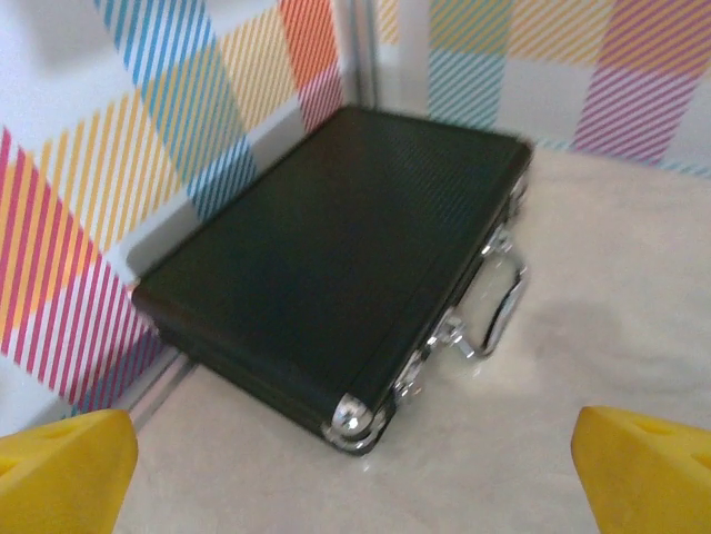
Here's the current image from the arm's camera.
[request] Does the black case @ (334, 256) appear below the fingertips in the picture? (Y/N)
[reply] N.
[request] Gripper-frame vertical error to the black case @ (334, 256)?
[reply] Down 5.4cm.
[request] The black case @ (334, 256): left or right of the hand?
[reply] Left.
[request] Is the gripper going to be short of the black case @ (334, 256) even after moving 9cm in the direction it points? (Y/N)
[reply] Y.
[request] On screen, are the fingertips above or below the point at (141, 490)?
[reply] Above.
